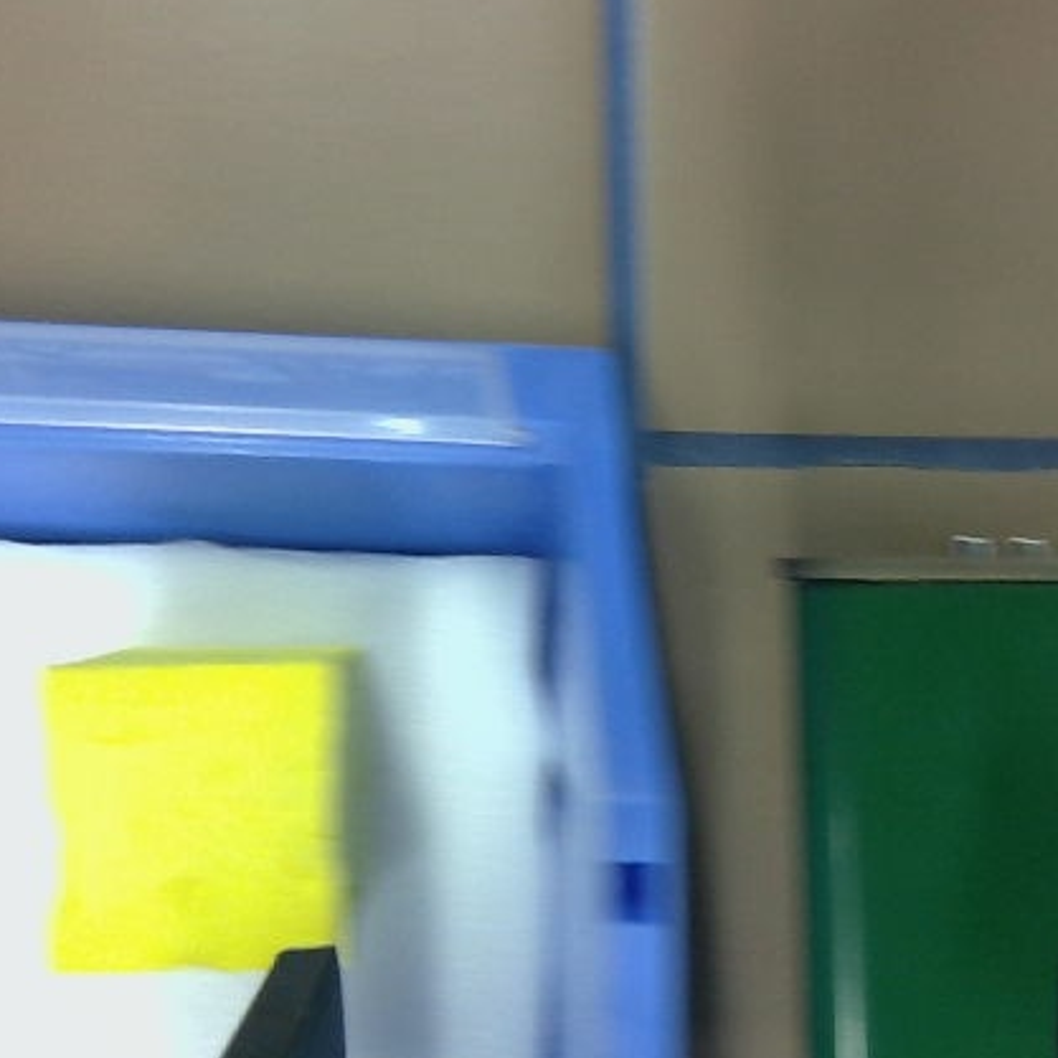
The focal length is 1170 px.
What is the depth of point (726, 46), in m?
0.335
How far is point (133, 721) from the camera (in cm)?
24.4
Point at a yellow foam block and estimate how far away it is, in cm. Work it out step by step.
Position in the image: (196, 757)
Edge pixels: (197, 653), (197, 965)
Apparent size = 965 − 653 = 312 px
Actual size ≈ 6.5 cm
Depth = focal length × actual size ÷ apparent size = 1170 × 6.5 ÷ 312 = 24.4 cm
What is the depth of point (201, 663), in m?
0.252
